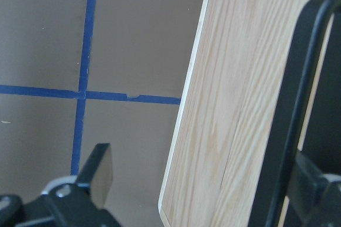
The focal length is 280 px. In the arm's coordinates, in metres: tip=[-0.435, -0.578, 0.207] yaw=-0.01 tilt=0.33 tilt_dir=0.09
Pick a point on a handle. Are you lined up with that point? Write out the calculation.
Handle: pixel (292, 104)
Spot straight below the gripper: (133, 89)
Offset right in the picture ≈ 0.032 m
Offset up in the picture ≈ 0.035 m, ignoring height (the point only appears below the landing spot because of the viewpoint)
Picture right, in the arm's axes = (cos(yaw), sin(yaw)) = (cos(-0.01), sin(-0.01)) = (1.000, -0.010)
Picture up, in the arm's axes = (-sin(yaw), cos(yaw)) = (0.010, 1.000)
Move = offset right × picture right + offset up × picture up = 0.032 × (1.000, -0.010) + 0.035 × (0.010, 1.000) = (0.032, 0.035) m
New position = tip + move = (-0.435, -0.578) + (0.032, 0.035) = (-0.403, -0.543) m
Distance to move = √(0.032² + 0.035²) = 0.047 m
Lined up (within 0.02 m)? 0.047 ≥ 0.02, so no
